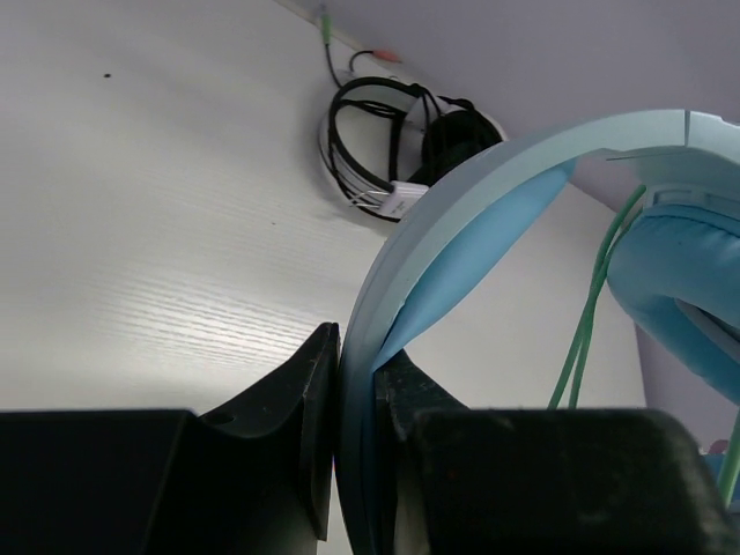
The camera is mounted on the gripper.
Judge whether the spot at <333, 400> lies more than 0.2 meters away from the camera. True or false? Answer: False.
What's the camera depth reading for the spot at <119, 268>? Report lengths in meters. Answer in a sentence. Answer: The spot at <119, 268> lies at roughly 0.306 meters from the camera.
Has the spot at <511, 387> got more than 0.4 meters of space between it and the camera? True or false? Answer: True.
how far is it the spot at <119, 268> to the spot at <7, 326>
Report lengths in meters. Answer in a sentence. Answer: A string stretched from the spot at <119, 268> to the spot at <7, 326> would measure 0.070 meters.
Could you estimate how far the spot at <628, 71> is from the camera? Report lengths in meters. Answer in a sentence. Answer: In camera coordinates, the spot at <628, 71> has a depth of 0.533 meters.
distance from camera to the spot at <300, 105>? Report lengths in meters. Answer in a sentence. Answer: The photo places the spot at <300, 105> at a depth of 0.434 meters.
